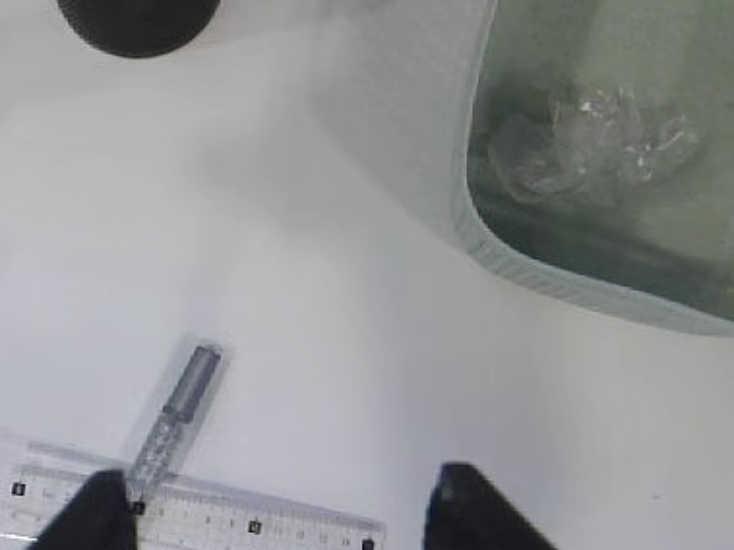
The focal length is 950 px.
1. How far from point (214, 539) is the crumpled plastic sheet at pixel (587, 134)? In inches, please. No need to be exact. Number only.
9
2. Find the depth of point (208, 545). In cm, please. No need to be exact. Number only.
40
